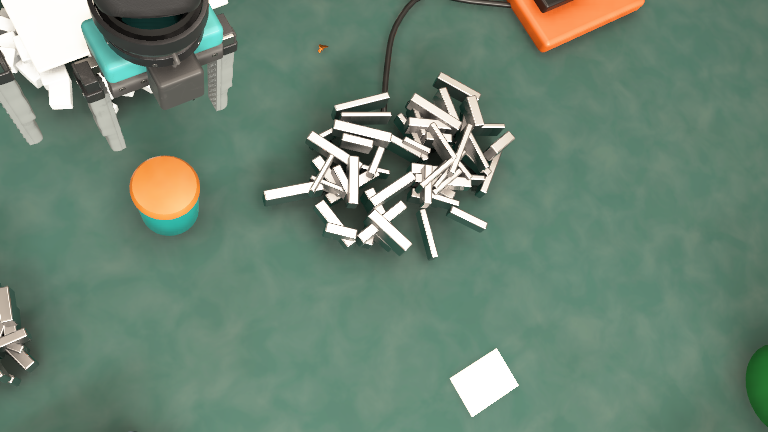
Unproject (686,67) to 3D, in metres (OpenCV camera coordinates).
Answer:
(0.454, -0.223, 0.981)

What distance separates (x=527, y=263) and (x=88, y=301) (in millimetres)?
510

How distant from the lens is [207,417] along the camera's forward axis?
68.1 centimetres

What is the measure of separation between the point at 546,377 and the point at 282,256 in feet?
1.136

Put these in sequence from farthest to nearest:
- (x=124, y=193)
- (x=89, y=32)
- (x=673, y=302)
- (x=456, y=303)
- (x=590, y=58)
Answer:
(x=590, y=58)
(x=673, y=302)
(x=456, y=303)
(x=124, y=193)
(x=89, y=32)

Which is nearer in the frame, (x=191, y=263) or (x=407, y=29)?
(x=191, y=263)

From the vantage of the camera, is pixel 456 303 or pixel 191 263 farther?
pixel 456 303

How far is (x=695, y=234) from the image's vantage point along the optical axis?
2.939ft

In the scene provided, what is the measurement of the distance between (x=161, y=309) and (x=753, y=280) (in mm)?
772

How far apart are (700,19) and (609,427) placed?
64.6cm

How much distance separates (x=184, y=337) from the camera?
2.291 ft

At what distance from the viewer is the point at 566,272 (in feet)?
2.727

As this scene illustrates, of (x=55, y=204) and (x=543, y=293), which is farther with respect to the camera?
(x=543, y=293)

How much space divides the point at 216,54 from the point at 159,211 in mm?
240

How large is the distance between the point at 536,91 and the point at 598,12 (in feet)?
0.518

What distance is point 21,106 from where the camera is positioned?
0.448 metres

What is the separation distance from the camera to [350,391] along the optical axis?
724mm

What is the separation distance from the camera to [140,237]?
71.8cm

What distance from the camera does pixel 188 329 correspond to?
702mm

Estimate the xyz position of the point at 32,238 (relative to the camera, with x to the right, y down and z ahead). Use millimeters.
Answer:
(-372, 24, 691)

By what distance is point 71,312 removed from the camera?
679 millimetres

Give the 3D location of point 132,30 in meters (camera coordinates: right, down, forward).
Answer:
(-0.147, -0.108, 0.382)

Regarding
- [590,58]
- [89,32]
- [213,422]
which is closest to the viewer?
[89,32]
